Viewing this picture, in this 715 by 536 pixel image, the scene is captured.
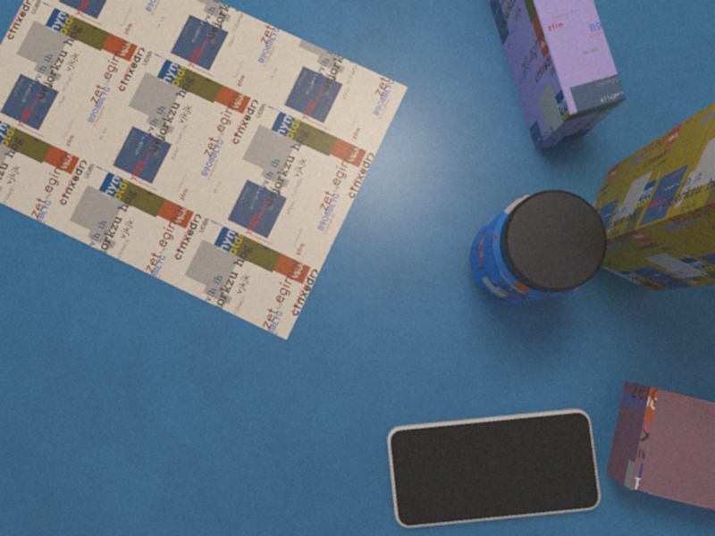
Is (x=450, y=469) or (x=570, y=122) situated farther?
(x=450, y=469)

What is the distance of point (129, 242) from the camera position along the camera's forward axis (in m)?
0.471

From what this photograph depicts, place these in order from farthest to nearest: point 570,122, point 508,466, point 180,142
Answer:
point 180,142 → point 508,466 → point 570,122

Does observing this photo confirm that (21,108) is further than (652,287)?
Yes

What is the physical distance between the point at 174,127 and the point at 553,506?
1.279 feet

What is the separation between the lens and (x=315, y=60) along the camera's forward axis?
48.1 centimetres

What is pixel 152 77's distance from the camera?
0.481 metres

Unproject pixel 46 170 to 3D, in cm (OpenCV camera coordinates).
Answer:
(-23.4, -7.4, 47.6)

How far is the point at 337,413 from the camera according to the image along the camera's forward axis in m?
0.458

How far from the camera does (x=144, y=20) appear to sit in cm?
48.5

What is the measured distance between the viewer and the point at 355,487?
0.453 m

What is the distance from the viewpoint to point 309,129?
18.75 inches

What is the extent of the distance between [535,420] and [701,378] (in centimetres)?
12.5

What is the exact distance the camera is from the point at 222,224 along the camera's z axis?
471mm

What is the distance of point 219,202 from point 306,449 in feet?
0.632

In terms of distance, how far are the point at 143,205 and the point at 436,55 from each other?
0.248 meters

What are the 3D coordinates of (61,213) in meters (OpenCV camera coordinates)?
(-0.222, -0.040, 0.473)

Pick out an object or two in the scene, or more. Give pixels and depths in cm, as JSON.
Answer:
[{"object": "jar", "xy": [539, 247], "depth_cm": 35.6}, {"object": "phone", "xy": [493, 468], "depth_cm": 44.5}]
